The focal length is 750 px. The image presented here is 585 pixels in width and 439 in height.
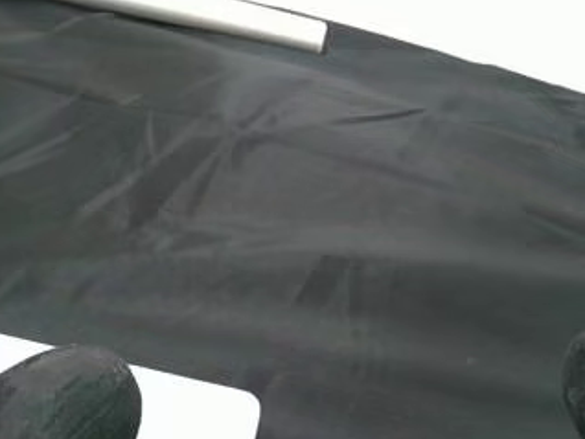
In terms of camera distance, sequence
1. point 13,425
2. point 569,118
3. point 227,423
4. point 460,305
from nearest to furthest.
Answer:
point 13,425
point 227,423
point 460,305
point 569,118

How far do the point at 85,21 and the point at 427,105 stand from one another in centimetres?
24.4

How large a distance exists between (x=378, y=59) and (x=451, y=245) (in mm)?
331

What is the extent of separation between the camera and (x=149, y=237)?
0.26m

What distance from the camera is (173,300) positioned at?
23.4cm

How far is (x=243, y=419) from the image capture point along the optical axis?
18.0 cm

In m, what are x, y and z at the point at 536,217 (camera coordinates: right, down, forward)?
(0.116, -0.001, 0.358)

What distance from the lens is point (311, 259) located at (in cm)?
27.4

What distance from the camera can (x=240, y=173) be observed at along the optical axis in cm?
33.5

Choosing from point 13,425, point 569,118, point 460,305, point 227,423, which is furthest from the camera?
point 569,118

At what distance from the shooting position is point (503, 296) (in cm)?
27.5

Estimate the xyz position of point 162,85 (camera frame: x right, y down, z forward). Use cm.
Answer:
(-7.5, -7.6, 43.1)

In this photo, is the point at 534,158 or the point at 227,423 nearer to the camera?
the point at 227,423

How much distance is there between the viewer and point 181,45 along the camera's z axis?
0.52 m

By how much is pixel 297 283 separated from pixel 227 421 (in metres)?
0.09

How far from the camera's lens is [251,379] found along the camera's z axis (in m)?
0.21

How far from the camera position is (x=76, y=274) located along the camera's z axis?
0.23 m

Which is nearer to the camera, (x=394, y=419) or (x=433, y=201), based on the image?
(x=394, y=419)

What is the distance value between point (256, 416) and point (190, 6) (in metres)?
0.48

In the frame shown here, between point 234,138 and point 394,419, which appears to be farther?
point 234,138

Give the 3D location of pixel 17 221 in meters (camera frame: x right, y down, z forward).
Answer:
(-0.095, 0.001, 0.255)

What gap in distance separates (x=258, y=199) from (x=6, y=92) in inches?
5.84

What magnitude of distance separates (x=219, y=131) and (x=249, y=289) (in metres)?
0.15
